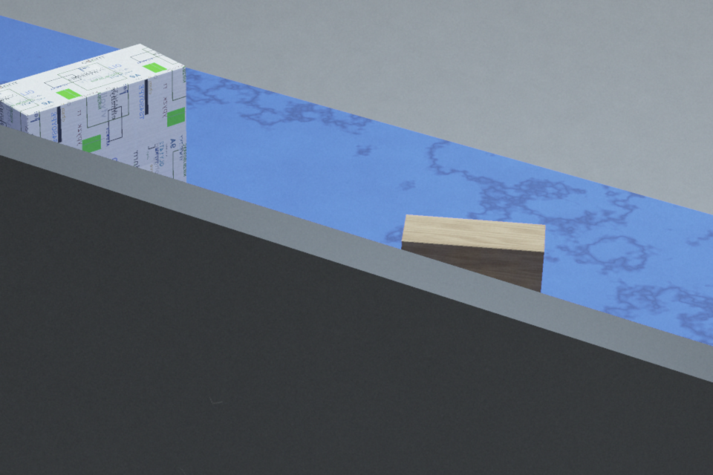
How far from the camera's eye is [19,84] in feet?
5.355

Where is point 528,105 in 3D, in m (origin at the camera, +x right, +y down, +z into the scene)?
(0.348, -0.269, 4.154)

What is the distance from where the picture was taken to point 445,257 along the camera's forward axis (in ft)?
3.927

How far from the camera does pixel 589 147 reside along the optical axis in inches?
156.87

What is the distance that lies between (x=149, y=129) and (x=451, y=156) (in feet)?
1.294

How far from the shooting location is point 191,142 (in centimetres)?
198.0

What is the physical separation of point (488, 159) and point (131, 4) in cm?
271.3

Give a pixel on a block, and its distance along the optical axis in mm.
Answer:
(480, 246), 1192 mm

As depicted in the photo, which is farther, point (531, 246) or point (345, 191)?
point (345, 191)

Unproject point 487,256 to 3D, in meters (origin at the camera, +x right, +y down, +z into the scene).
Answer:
(0.076, 0.011, 1.194)

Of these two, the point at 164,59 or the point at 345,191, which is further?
the point at 345,191

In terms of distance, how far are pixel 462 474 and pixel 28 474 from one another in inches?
7.90

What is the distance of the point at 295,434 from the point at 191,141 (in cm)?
128.7

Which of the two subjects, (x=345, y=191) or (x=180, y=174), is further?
(x=345, y=191)

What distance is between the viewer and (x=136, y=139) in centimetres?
167.0

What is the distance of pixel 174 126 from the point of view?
169.4cm

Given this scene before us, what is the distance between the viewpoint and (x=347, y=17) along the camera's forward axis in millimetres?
4546

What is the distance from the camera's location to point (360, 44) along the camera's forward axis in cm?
440.8
